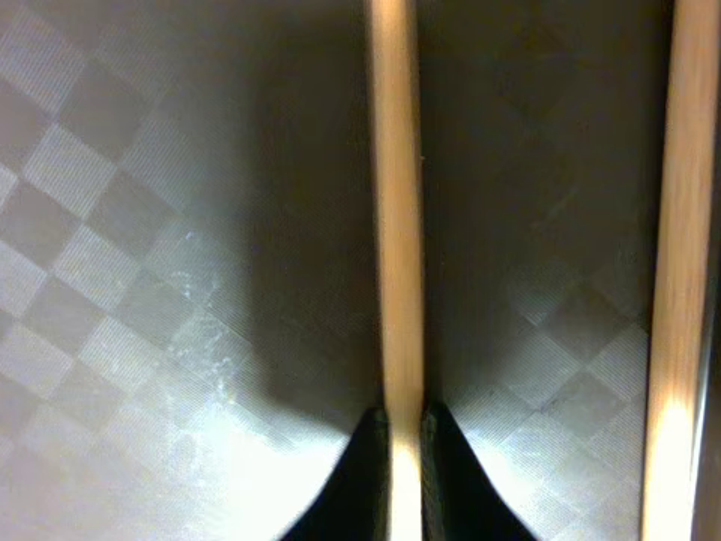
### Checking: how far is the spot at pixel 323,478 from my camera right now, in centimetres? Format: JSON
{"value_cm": 10}

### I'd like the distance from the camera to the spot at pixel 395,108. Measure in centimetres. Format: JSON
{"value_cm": 8}

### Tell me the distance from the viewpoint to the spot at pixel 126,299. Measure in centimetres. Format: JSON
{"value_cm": 10}

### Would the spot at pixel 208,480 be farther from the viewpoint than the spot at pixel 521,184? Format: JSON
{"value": true}

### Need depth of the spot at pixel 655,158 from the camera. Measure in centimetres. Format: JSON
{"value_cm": 8}

